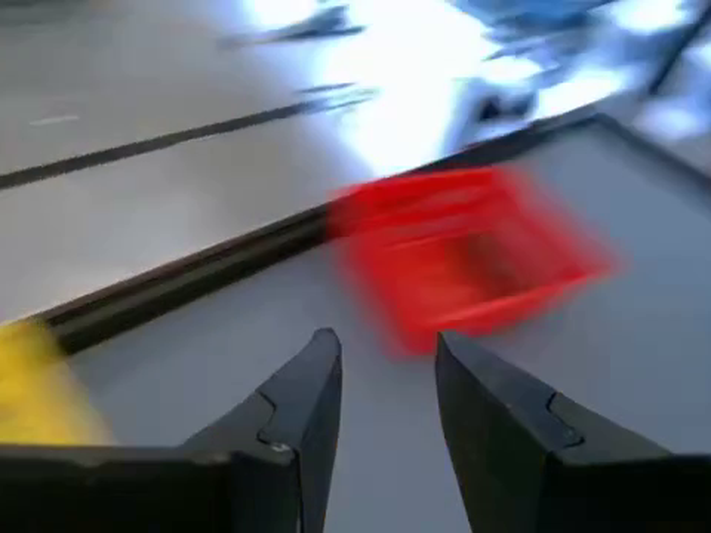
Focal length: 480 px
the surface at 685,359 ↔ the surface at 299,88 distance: 83 inches.
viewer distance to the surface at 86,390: 9 inches.
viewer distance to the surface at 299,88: 86 inches.
